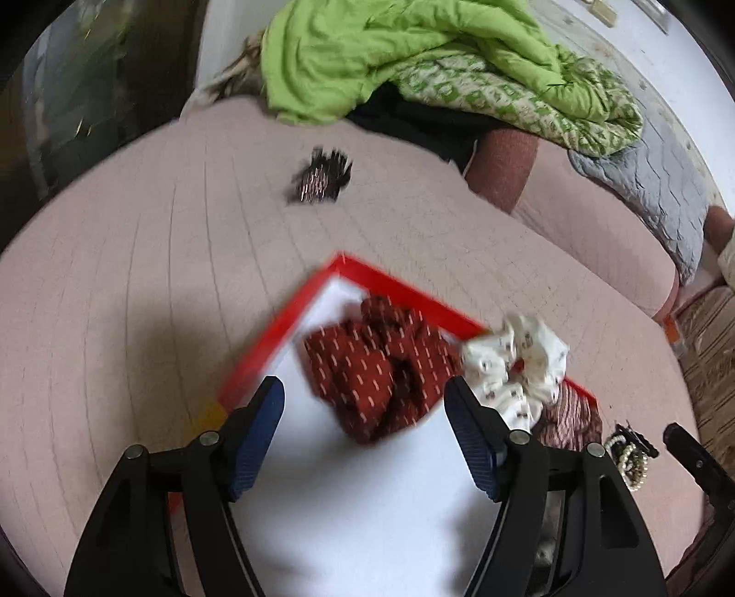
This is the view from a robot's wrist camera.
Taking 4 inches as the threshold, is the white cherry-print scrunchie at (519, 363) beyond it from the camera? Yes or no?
yes
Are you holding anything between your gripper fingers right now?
No, nothing.
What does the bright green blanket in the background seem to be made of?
It seems to be made of soft fabric.
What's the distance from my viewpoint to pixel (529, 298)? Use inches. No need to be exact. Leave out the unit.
12
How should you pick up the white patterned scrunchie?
Pinch its gathered fabric gently.
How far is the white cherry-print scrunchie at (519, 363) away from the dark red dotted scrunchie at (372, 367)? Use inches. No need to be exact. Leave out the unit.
4
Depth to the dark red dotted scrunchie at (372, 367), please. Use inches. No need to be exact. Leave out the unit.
6
